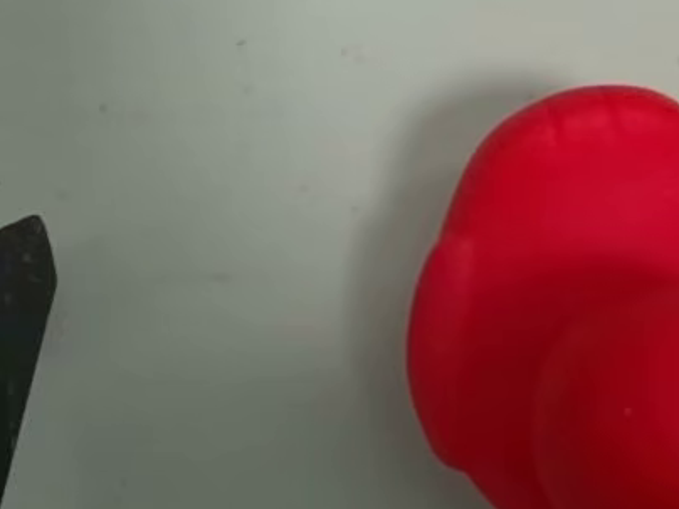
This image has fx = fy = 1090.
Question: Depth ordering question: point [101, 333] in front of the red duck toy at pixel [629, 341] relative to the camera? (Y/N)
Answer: N.

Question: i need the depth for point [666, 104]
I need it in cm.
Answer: 11.4 cm.

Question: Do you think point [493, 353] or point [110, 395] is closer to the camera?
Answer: Point [493, 353].

